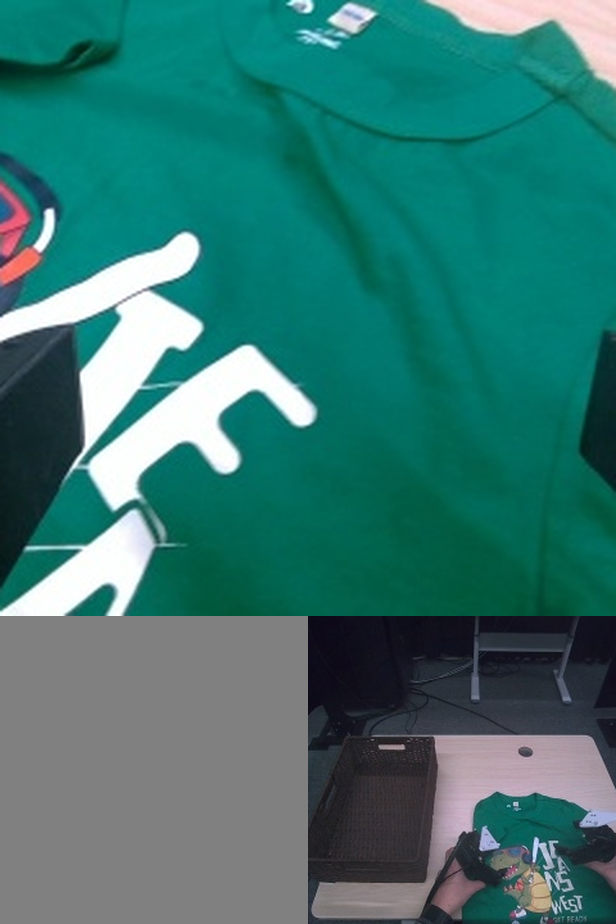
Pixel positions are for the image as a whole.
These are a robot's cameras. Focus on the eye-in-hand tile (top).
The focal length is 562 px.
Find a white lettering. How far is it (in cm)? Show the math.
Location: (204, 385)
Opposite edges: (171, 392), (222, 472)
Apparent span = sqrt((222 - 171)**2 + (472 - 392)**2) = 95 px
Physical span ~ 2.2 cm
Depth = focal length * physical span / apparent span = 562 * 2.2 / 95 = 13.0 cm
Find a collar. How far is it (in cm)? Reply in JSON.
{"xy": [400, 86], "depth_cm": 18.4}
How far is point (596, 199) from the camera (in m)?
0.16
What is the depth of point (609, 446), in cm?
8.6
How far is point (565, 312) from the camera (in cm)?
14.4
